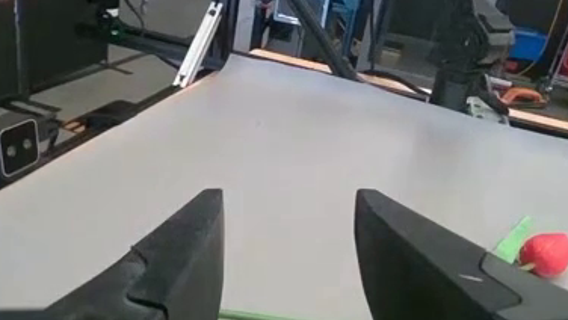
i need the depth for point (x=186, y=242)
Answer in mm. Number only. 78
i need the depth for point (x=476, y=165)
Answer in mm. Number only. 592
i need the depth for point (x=396, y=181)
Answer in mm. Number only. 524
i need the depth for point (x=414, y=67)
Answer in mm. Number only. 3049
i need the depth for point (x=387, y=190)
Answer in mm. Number only. 501
